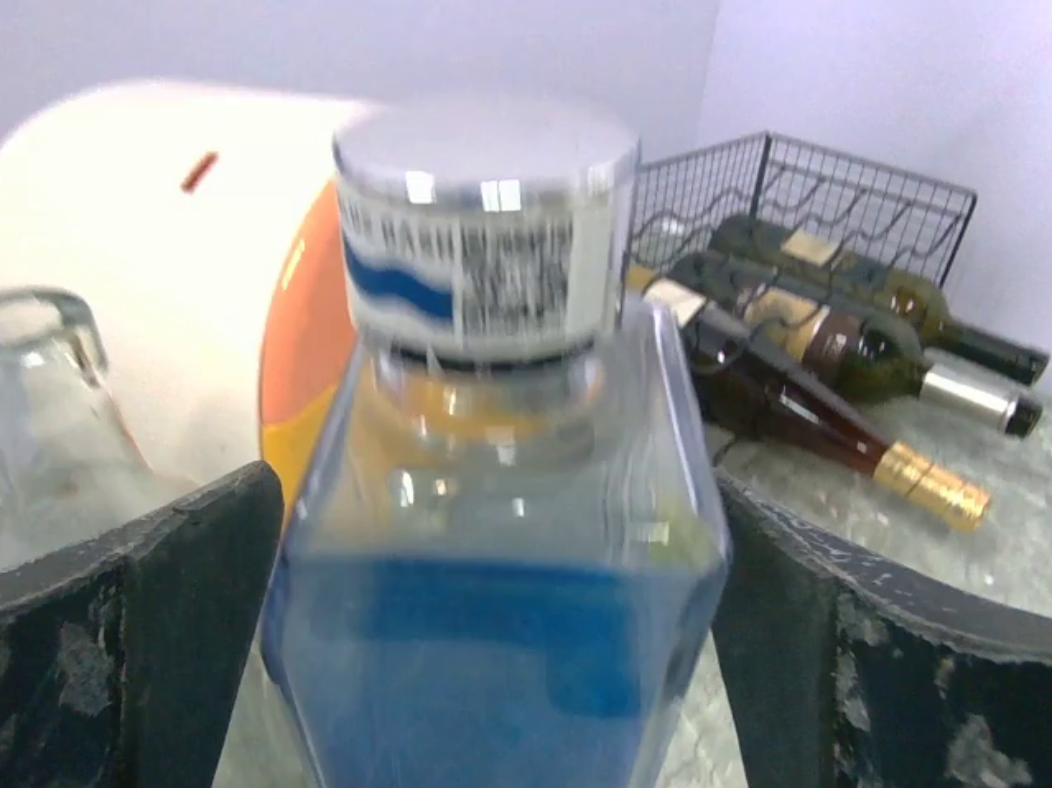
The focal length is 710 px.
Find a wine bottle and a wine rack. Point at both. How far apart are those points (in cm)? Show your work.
Wine bottle: pixel (744, 237), depth ≈ 67.4 cm
Wine rack: pixel (769, 176), depth ≈ 70.9 cm
Difference in the image plane ≈ 7.9 cm
Depth difference = 70.9 - 67.4 = 3.5 cm
Total distance = √(difference in the image plane² + depth difference²) = √(7.9² + 3.5²) = 8.6 cm
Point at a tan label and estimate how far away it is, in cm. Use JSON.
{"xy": [809, 247], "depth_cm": 63.5}
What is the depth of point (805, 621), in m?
0.092
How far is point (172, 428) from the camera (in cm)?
26.3
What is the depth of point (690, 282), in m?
0.617
